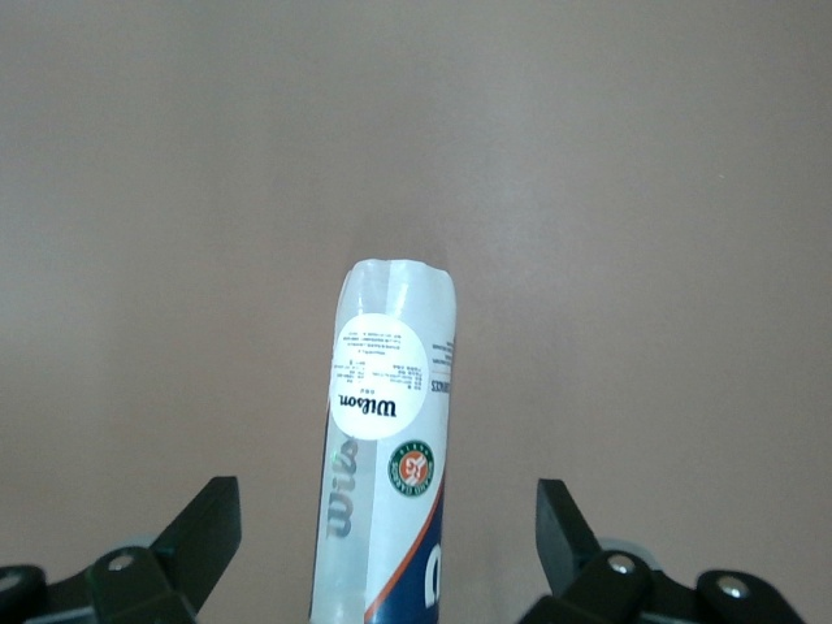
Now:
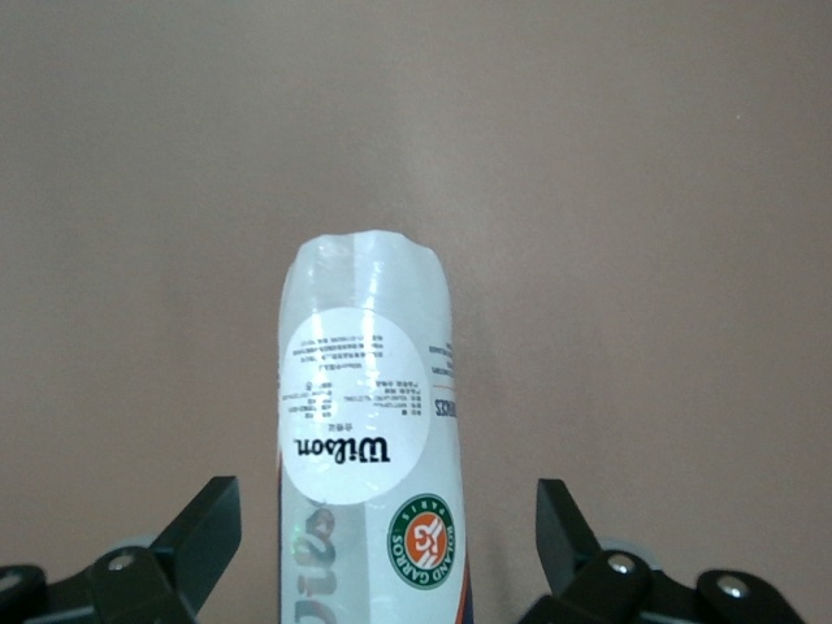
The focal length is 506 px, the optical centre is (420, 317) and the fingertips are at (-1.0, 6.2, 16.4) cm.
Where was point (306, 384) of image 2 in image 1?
[349, 360]
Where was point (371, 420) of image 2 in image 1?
[387, 389]
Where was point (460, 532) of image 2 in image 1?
[438, 466]
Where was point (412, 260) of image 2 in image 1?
[429, 283]
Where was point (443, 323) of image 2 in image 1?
[446, 327]
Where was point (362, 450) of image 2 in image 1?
[379, 407]
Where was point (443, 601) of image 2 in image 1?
[420, 507]
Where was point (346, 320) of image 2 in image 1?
[379, 322]
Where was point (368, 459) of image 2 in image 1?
[382, 413]
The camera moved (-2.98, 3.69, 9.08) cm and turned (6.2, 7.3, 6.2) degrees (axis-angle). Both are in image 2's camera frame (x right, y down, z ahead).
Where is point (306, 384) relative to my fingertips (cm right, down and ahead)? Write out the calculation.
Same point in image 1: (349, 360)
Lens distortion: small
Corrected for the turn = (349, 360) rotated by (-6.2, -7.3, -6.2) degrees = (288, 429)
Shift in y = 429 − 384 = 45 px
Pixels from centre = 429 − 317 = 112 px
Depth = (focal length × move down − pixels from centre × move ahead) ÷ shift = (506 × 3.69 − 112 × 9.08) ÷ 45 = (1867.14 − 1016.96) ÷ 45 = 850.18 ÷ 45 = 18.9 cm
Right of the camera = (x − centre x) × depth ÷ focal length = (306 − 420) × 18.9 ÷ 506 = -4.3 cm
Down from the camera = (y − centre y) × depth ÷ focal length = (384 − 317) × 18.9 ÷ 506 = 2.5 cm
Offset = (right, down, depth) − fingertips = (-4.3, 2.5, 18.9) − (-1.0, 6.2, 16.4) = (-3.3, -3.7, 2.5) cm
Between the fingers? no
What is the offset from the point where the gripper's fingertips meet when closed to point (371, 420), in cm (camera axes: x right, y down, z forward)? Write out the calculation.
Same point in image 1: (387, 389)
Lens distortion: small
Corrected for the turn = (387, 389) rotated by (-6.2, -7.3, -6.2) degrees = (331, 454)
Shift in x = 331 − 371 = -40 px
Pixels from centre = 331 − 420 = -89 px
Depth = (focal length × move right − pixels from centre × move ahead) ÷ shift = (506 × (-2.98) − (-89) × 9.08) ÷ (-40) = (-1507.88 − (-808.12)) ÷ (-40) = -699.76 ÷ (-40) = 17.5 cm
Right of the camera = (x − centre x) × depth ÷ focal length = (371 − 420) × 17.5 ÷ 506 = -1.7 cm
Down from the camera = (y − centre y) × depth ÷ focal length = (420 − 317) × 17.5 ÷ 506 = 3.6 cm
Offset = (right, down, depth) − fingertips = (-1.7, 3.6, 17.5) − (-1.0, 6.2, 16.4) = (-0.7, -2.6, 1.1) cm
Between the fingers? no
